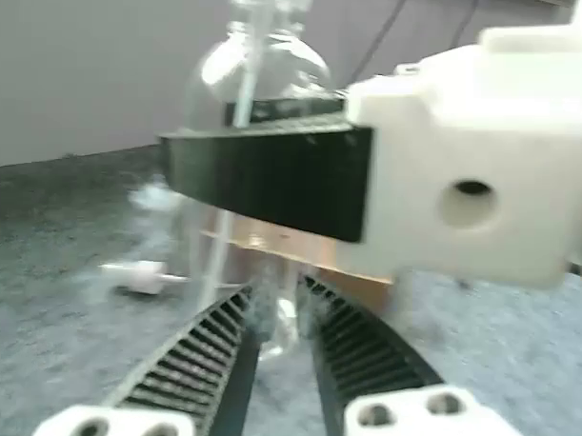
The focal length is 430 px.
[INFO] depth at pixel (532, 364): 31.9 cm
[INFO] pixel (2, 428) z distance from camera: 21.4 cm
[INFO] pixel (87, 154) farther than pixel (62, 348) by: 22.8 cm
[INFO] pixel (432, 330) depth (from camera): 33.3 cm
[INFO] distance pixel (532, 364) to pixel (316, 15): 49.8 cm
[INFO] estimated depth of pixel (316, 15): 59.7 cm
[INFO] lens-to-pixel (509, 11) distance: 92.5 cm
